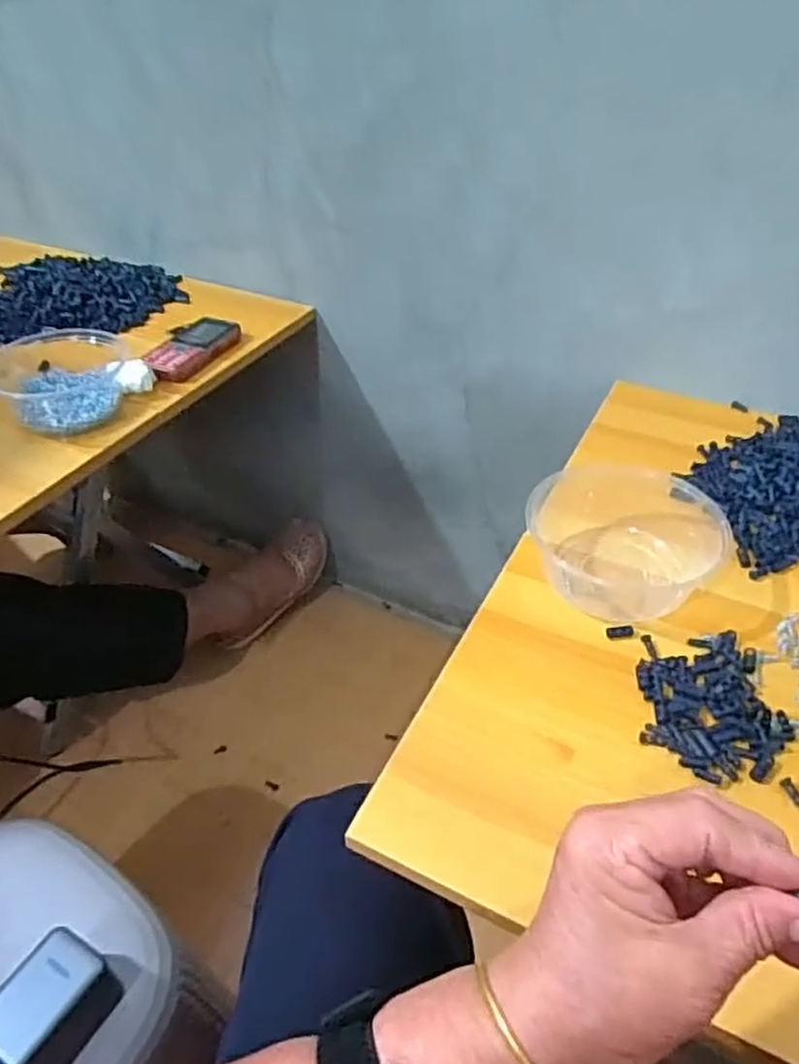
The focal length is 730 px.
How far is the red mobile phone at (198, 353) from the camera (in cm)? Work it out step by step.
Opposite edges: (157, 378), (234, 322)
True size across the view ≈ 11.2 cm
Size in pixels = √((234 - 157)² + (378 - 322)²) = 95 px
Depth = focal length · true size / size in pixels = 730 · 11.2 / 95 = 86.1 cm
